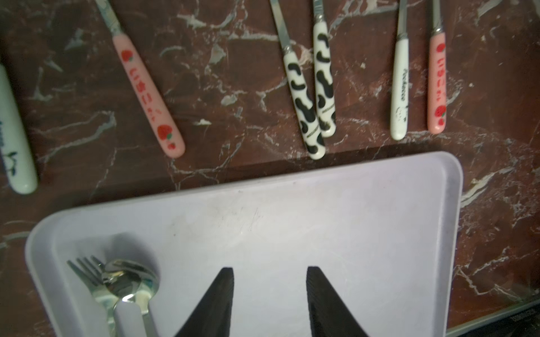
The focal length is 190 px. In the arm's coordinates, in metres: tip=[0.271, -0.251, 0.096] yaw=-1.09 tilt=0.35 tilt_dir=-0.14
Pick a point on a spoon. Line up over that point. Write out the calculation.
Spoon: at (128, 279)
Going straight down, the gripper lands at: (251, 210)
Error right in the image ≈ -0.097 m
Error up in the image ≈ -0.039 m
Image right, in the arm's axes = (cos(yaw), sin(yaw)) = (cos(-1.09), sin(-1.09)) = (0.462, -0.887)
Image up, in the arm's axes = (-sin(yaw), cos(yaw)) = (0.887, 0.462)
Move = error right × image right + error up × image up = -0.097 × (0.462, -0.887) + (-0.039) × (0.887, 0.462) = (-0.079, 0.068) m
New position = tip + move = (0.271, -0.251) + (-0.079, 0.068) = (0.192, -0.183) m
Distance to move = √((-0.079)² + 0.068²) = 0.104 m
Lined up before the move (within 0.02 m)? 0.104 ≥ 0.02, so no
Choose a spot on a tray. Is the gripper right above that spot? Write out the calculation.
Tray: at (350, 219)
Going straight down, the gripper lands at: (251, 210)
Error right in the image ≈ 0.100 m
Error up in the image ≈ -0.016 m
Image right, in the arm's axes = (cos(yaw), sin(yaw)) = (cos(-1.09), sin(-1.09)) = (0.462, -0.887)
Image up, in the arm's axes = (-sin(yaw), cos(yaw)) = (0.887, 0.462)
Move = error right × image right + error up × image up = 0.100 × (0.462, -0.887) + (-0.016) × (0.887, 0.462) = (0.032, -0.096) m
New position = tip + move = (0.271, -0.251) + (0.032, -0.096) = (0.303, -0.347) m
Distance to move = √(0.032² + (-0.096)²) = 0.101 m
Lined up (within 0.02 m)? 0.101 ≥ 0.02, so no
